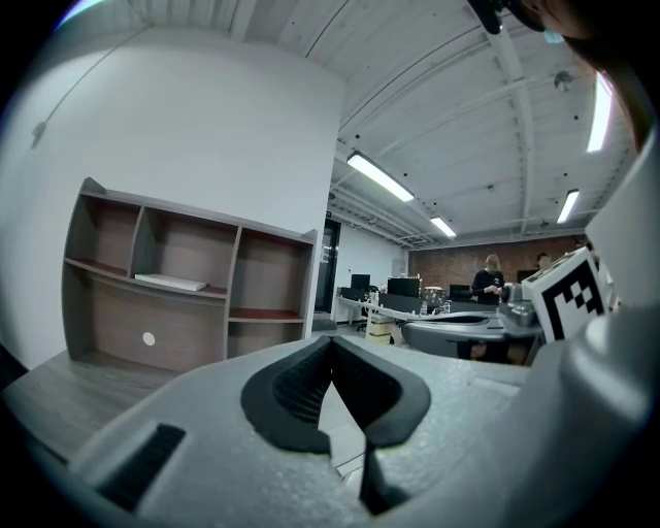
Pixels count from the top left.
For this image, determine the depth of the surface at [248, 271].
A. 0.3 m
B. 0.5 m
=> B
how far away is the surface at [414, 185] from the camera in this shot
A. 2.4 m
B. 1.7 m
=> A
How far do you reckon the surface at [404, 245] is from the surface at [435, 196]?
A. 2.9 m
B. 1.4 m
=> A
